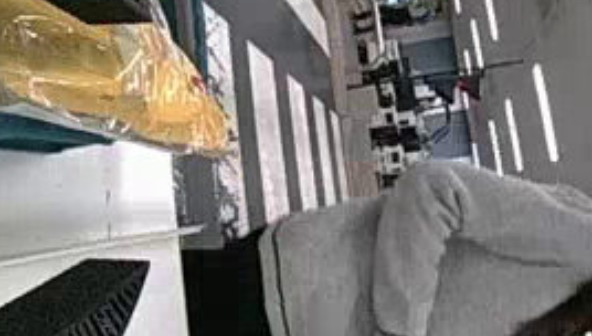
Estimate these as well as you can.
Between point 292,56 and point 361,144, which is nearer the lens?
point 292,56

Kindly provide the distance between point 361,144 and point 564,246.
22.9 feet

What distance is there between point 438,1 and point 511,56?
9.6 feet

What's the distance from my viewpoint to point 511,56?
24.6 feet

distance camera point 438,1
32.1 feet

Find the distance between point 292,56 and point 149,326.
13.6 feet

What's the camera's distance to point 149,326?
1.8 feet

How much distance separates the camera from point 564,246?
2.2 feet

